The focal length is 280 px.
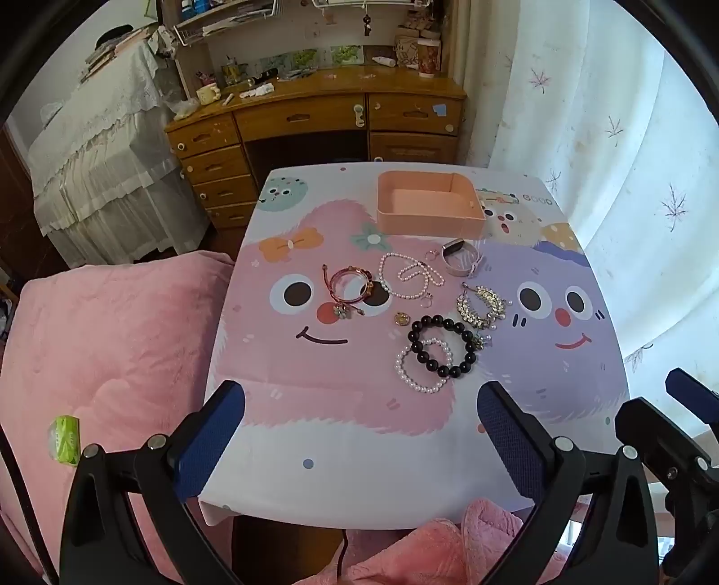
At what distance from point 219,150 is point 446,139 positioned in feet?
2.931

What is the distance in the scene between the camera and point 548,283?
0.385 meters

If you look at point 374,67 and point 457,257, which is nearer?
point 457,257

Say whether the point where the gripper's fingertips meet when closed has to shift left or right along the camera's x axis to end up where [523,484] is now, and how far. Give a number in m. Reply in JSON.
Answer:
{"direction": "right", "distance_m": 0.053}

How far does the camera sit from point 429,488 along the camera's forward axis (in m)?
0.262

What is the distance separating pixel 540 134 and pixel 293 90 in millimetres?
803

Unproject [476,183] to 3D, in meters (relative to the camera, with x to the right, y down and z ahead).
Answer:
(0.253, -0.261, 0.515)

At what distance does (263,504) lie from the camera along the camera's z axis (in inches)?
10.16

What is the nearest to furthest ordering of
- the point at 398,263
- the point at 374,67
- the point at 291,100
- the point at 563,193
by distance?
the point at 398,263 → the point at 563,193 → the point at 291,100 → the point at 374,67

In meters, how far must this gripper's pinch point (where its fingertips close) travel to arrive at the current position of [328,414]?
0.210

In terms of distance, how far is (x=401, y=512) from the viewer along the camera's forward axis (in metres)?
0.250

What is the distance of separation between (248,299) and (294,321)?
0.089 metres

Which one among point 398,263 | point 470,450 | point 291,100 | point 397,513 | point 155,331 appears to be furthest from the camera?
point 291,100

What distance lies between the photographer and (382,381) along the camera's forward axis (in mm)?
331

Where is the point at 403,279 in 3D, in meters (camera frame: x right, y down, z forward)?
(0.066, -0.038, 0.399)

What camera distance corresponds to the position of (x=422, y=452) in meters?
0.285

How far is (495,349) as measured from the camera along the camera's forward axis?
13.36 inches

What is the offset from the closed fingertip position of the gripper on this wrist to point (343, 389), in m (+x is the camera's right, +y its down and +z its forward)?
(-0.017, 0.068, 0.198)

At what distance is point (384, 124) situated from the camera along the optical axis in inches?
32.81

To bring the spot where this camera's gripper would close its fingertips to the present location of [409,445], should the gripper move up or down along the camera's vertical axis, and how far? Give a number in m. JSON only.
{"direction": "down", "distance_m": 0.129}

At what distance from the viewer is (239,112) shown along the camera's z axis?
2.516 ft

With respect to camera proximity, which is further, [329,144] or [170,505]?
[329,144]

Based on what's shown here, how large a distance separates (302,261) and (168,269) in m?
0.455

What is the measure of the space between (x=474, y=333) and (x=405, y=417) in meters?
0.147

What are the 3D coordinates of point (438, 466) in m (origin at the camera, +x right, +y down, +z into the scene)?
(0.093, 0.188, 0.275)

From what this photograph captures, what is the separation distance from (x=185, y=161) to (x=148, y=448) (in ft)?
4.237

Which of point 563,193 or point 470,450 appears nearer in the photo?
point 470,450
